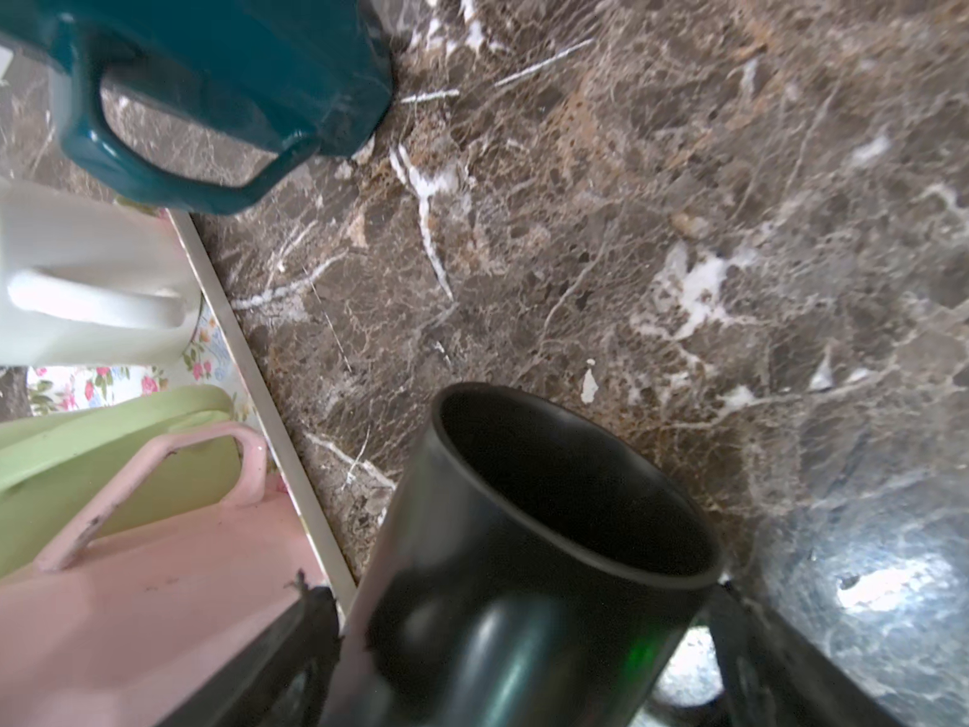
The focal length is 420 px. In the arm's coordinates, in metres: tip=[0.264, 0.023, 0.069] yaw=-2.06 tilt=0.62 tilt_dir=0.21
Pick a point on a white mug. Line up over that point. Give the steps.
White mug: pixel (64, 277)
Spot straight below the gripper: (528, 606)
Gap right in the image ≈ -0.228 m
Gap up in the image ≈ 0.088 m
Image right, in the arm's axes = (cos(yaw), sin(yaw)) = (cos(-2.06), sin(-2.06)) = (-0.470, -0.883)
Image up, in the arm's axes = (-sin(yaw), cos(yaw)) = (0.883, -0.470)
Move = gap right × image right + gap up × image up = -0.228 × (-0.470, -0.883) + 0.088 × (0.883, -0.470) = (0.185, 0.160) m
Goal = tip + move = (0.264, 0.023) + (0.185, 0.160) = (0.449, 0.183) m
Distance to move = √(0.185² + 0.160²) = 0.245 m
Lined up before moving (within 0.02 m)? 0.245 ≥ 0.02, so no
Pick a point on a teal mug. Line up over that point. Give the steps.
Teal mug: pixel (274, 70)
Spot straight below the gripper: (528, 606)
Gap right in the image ≈ -0.095 m
Gap up in the image ≈ 0.143 m
Image right, in the arm's axes = (cos(yaw), sin(yaw)) = (cos(-2.06), sin(-2.06)) = (-0.470, -0.883)
Image up, in the arm's axes = (-sin(yaw), cos(yaw)) = (0.883, -0.470)
Move = gap right × image right + gap up × image up = -0.095 × (-0.470, -0.883) + 0.143 × (0.883, -0.470) = (0.171, 0.017) m
Goal = tip + move = (0.264, 0.023) + (0.171, 0.017) = (0.435, 0.040) m
Distance to move = √(0.171² + 0.017²) = 0.172 m
Lined up before moving (within 0.02 m)? 0.172 ≥ 0.02, so no
